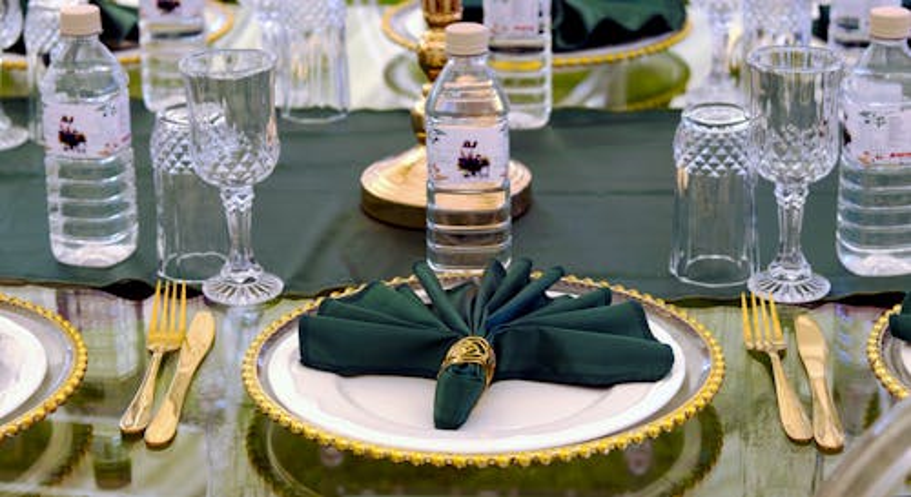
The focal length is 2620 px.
The true length of the gold tray located at (644, 430), not its pixel size, is 32 cm.
In the real world, the longest dimension of the white ceramic plate located at (485, 421) is about 25 cm.
The span of the crystal wine glass located at (234, 155) from edge to edge is 7 cm.
The estimated width of the plastic water bottle located at (467, 159) is 7 cm.
Measured along its longest side, the folded green napkin located at (489, 317) is about 25 cm.
